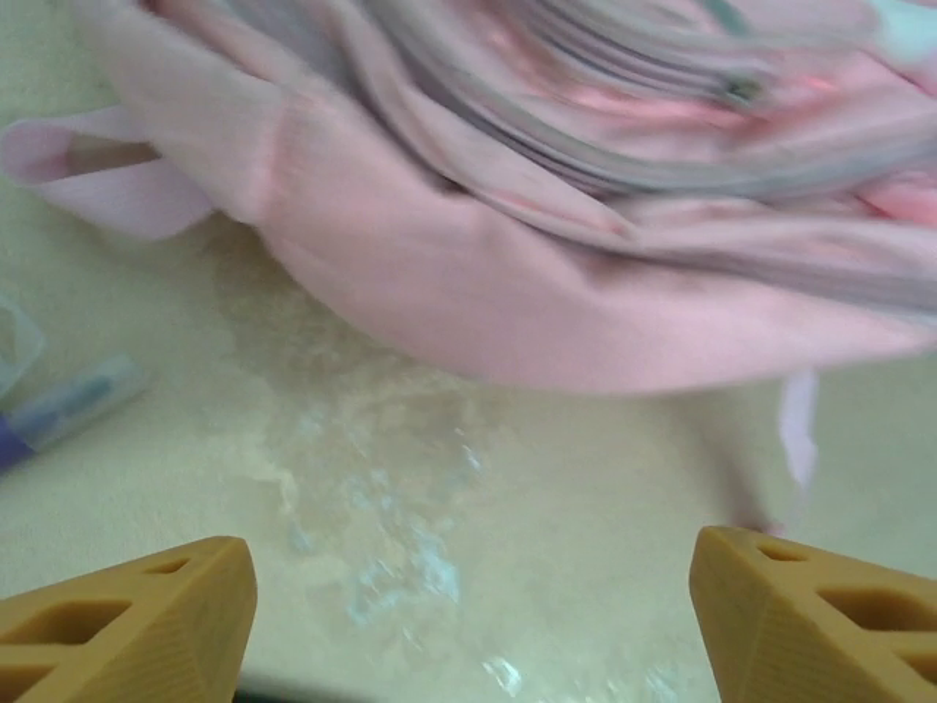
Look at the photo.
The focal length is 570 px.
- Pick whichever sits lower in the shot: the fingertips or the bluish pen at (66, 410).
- the fingertips
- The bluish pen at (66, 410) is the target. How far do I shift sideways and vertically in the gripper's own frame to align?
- left by 0.124 m, then down by 0.023 m
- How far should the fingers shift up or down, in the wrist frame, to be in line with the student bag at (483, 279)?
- up by 0.025 m
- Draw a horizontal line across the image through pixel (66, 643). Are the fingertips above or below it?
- above
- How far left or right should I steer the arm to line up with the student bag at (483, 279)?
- right by 0.004 m
